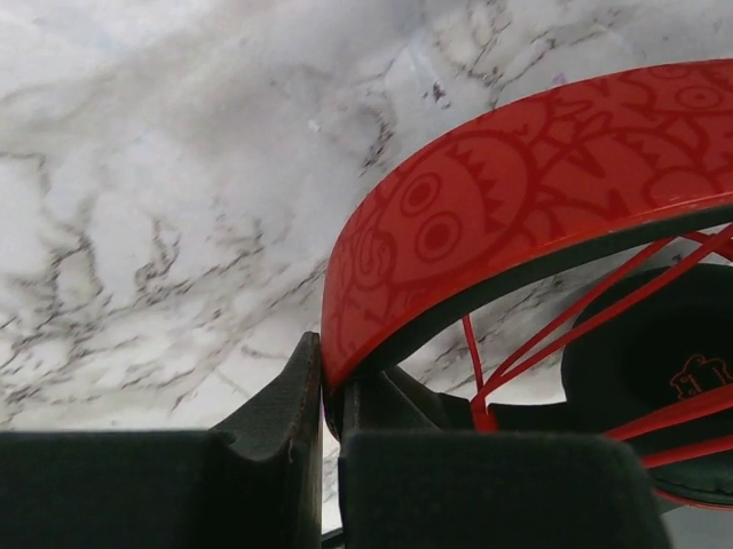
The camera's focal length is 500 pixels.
**Is the black ear cup at (728, 323) leftwards compared to the claw?**
No.

**Is the headphones at (654, 153) leftwards compared to the claw?**
No.

**Compute the depth of the black ear cup at (728, 323) in camera coordinates.**
Approximately 0.164 m.

